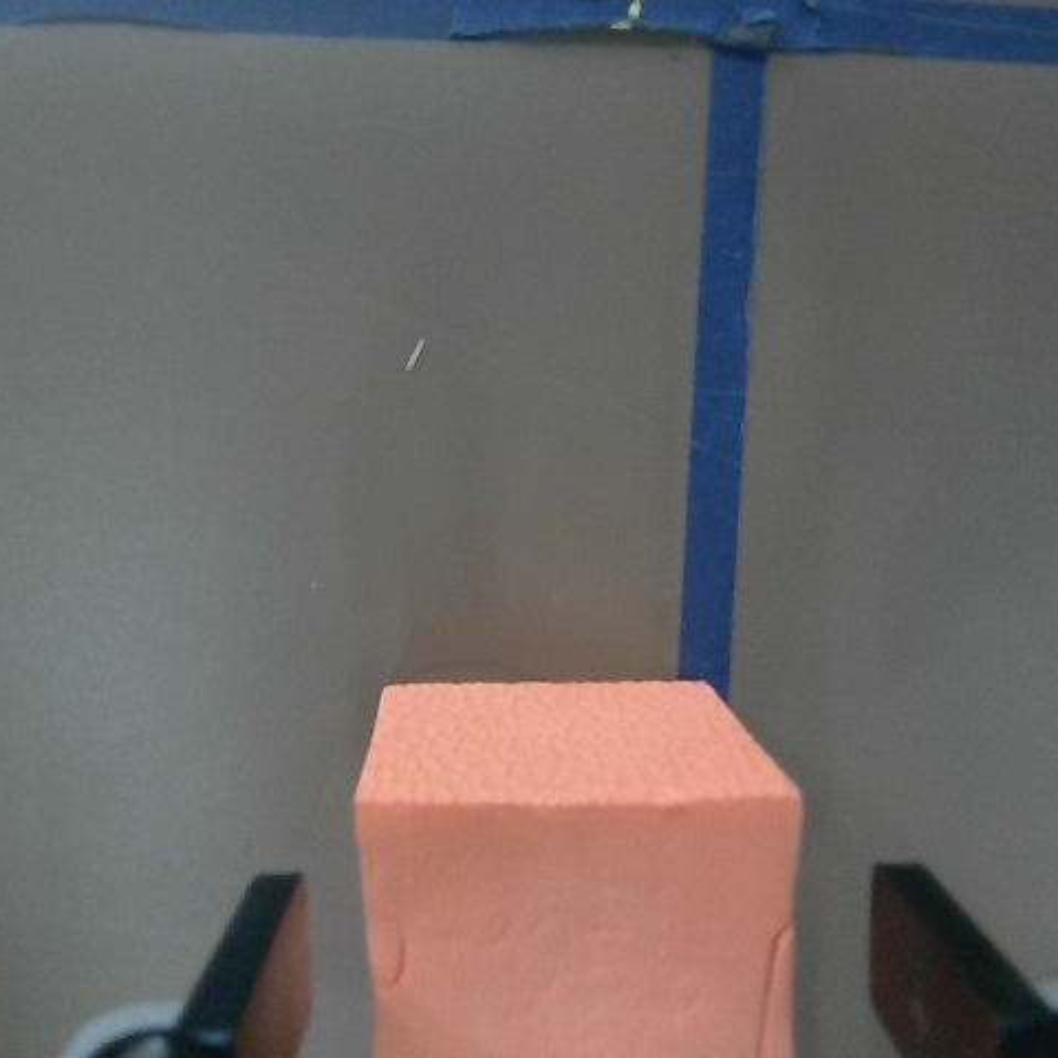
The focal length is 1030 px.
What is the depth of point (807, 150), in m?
0.192
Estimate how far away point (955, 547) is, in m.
0.202
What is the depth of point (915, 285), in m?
0.196
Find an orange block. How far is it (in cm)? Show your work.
Location: (578, 847)
Opposite edges: (362, 869), (794, 869)
Size in pixels = 794 - 362 = 432 px
True size ≈ 6.1 cm
Distance from the camera = focal length × true size / size in pixels = 1030 × 6.1 / 432 = 14.5 cm
